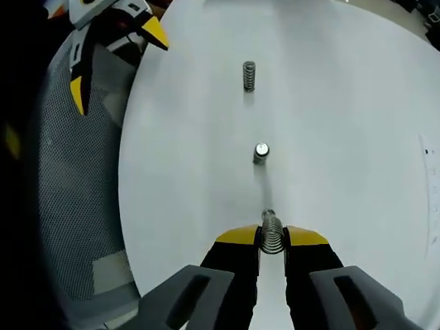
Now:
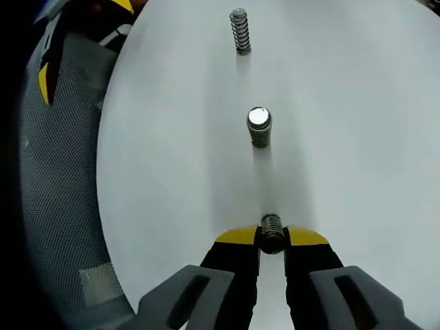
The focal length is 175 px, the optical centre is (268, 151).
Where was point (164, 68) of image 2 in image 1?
[183, 93]
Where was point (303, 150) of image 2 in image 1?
[287, 168]
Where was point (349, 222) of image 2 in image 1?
[318, 221]
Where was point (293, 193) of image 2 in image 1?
[279, 197]
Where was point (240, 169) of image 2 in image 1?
[243, 179]
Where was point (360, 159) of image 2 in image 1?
[328, 176]
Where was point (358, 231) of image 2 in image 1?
[326, 228]
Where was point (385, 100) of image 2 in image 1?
[354, 132]
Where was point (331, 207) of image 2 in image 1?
[305, 208]
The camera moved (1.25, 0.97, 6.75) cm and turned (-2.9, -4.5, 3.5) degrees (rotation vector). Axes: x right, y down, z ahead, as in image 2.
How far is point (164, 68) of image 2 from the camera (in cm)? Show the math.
In image 1: (183, 93)
Lens distortion: too large to triangulate
Estimated depth ≈ 16.8 cm
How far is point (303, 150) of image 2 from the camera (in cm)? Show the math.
In image 1: (287, 168)
Lens distortion: small
Corrected for the turn = (287, 168) rotated by (2.9, 4.5, -3.5) degrees = (302, 158)
Disparity in y = 158 - 150 = 8 px, too small to triangulate
Estimated depth ≈ 15.4 cm
